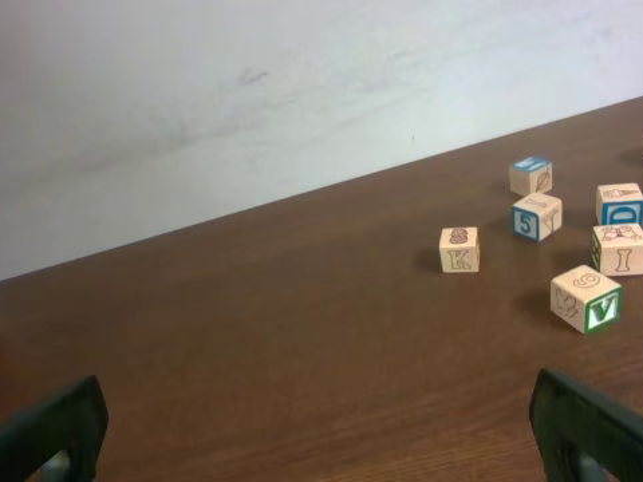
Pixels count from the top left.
Looking at this photo, is pixel (474, 186) farther from the camera than pixel (74, 415)? (yes/no)
yes
Can you tell how far pixel (16, 268) is from the camera?
65.9 cm
Less than 35 cm between the lens and pixel (322, 234)? (yes/no)
no
Pick the farther one: pixel (505, 135) or pixel (42, 413).
pixel (505, 135)
